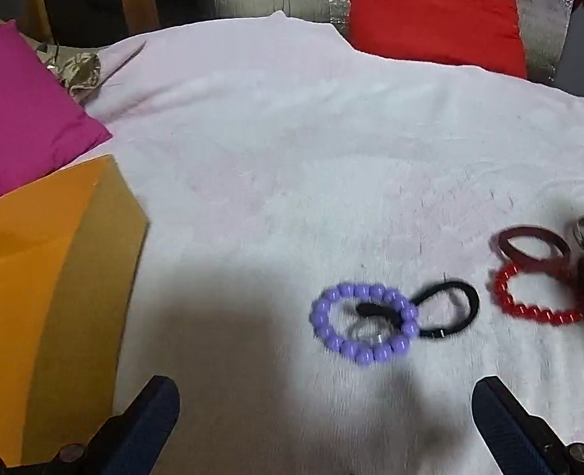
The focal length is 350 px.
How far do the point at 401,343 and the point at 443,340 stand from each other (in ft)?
0.083

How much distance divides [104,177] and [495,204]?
10.45 inches

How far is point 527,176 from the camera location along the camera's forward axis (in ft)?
0.828

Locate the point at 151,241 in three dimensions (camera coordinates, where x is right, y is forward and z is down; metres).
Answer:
(-0.101, 0.236, 0.001)

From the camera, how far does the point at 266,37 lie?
1.603 feet

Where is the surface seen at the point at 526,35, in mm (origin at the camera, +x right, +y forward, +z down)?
(598, 654, -571)

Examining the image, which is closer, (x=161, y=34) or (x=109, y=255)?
(x=109, y=255)

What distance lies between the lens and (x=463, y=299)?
0.176 metres

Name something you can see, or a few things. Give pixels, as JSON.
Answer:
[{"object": "red bead bracelet", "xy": [537, 298]}, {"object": "black hair tie", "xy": [447, 306]}, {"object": "maroon bangle", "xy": [532, 243]}, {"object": "purple bead bracelet", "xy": [364, 323]}]

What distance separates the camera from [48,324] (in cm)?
11.8

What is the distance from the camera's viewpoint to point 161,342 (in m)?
0.177

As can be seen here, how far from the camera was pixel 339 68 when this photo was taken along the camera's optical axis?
46.5 centimetres

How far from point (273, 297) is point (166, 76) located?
1.441ft

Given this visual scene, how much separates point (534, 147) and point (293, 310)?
1.002ft

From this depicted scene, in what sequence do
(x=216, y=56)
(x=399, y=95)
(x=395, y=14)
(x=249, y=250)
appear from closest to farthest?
(x=249, y=250), (x=399, y=95), (x=216, y=56), (x=395, y=14)

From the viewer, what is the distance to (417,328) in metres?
0.158

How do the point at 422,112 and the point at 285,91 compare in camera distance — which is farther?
the point at 285,91

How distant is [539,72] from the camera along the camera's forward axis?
71.3cm
